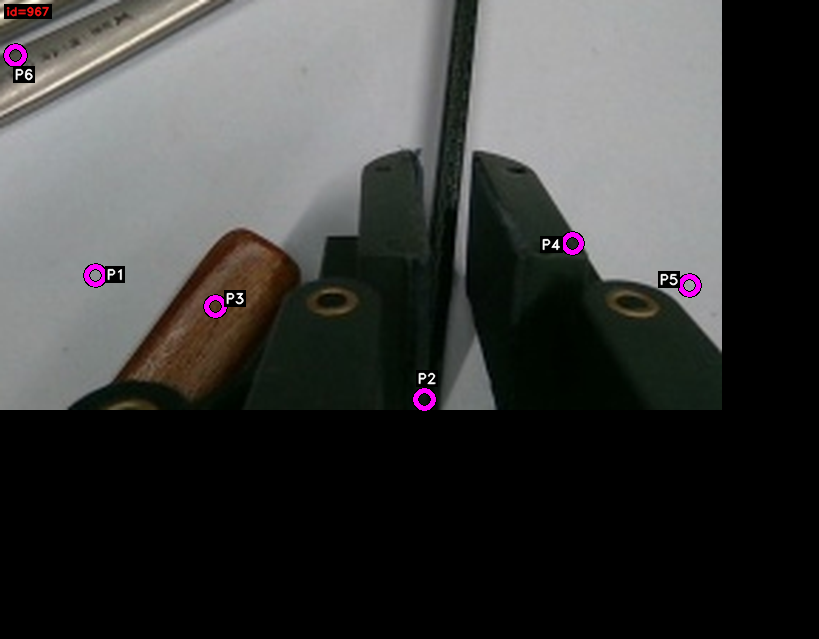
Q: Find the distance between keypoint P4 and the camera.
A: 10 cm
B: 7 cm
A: B
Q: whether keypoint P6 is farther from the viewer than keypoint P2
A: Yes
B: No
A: A
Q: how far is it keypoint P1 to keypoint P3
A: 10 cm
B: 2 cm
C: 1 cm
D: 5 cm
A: B
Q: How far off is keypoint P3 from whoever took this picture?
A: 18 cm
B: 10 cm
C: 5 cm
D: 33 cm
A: B
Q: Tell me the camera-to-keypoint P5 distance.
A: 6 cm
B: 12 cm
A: B
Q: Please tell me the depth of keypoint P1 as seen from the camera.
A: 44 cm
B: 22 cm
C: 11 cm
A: C
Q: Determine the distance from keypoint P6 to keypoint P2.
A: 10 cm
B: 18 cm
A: A
